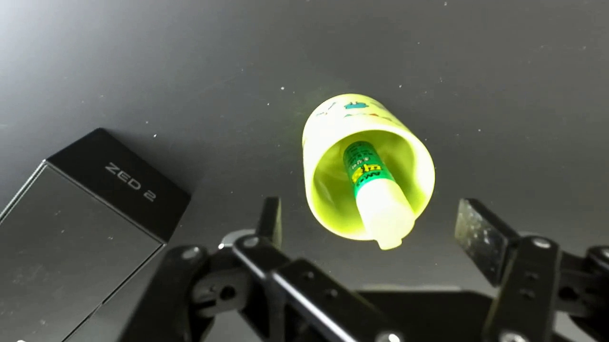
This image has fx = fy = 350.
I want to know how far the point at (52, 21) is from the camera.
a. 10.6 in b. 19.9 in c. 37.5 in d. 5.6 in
a.

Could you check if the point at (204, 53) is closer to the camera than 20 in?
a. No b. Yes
b.

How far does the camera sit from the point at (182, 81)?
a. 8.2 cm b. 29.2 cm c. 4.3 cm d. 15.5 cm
b.

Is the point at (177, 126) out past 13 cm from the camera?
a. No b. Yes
b.

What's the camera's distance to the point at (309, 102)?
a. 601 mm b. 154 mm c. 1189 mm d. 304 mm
d.

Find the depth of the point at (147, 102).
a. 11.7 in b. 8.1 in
a.

